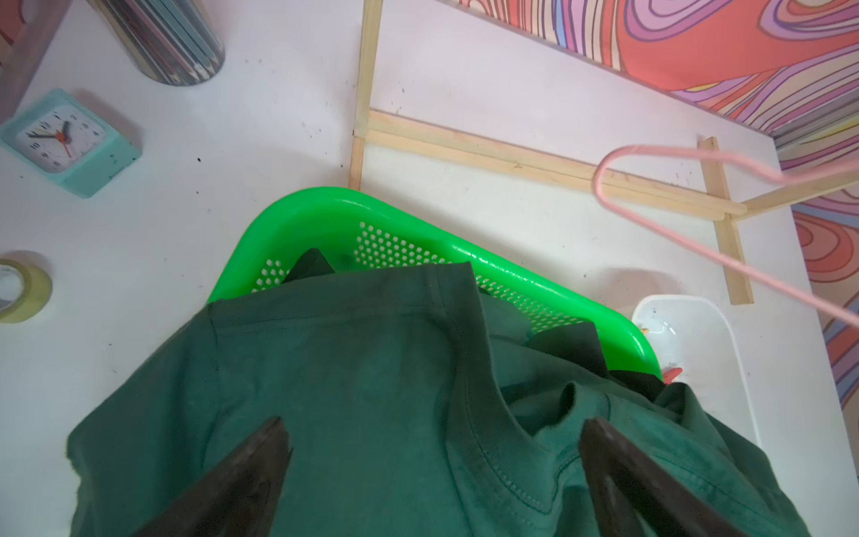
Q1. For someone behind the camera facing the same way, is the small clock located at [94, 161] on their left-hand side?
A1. yes

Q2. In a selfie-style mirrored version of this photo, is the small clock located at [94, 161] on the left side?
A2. no

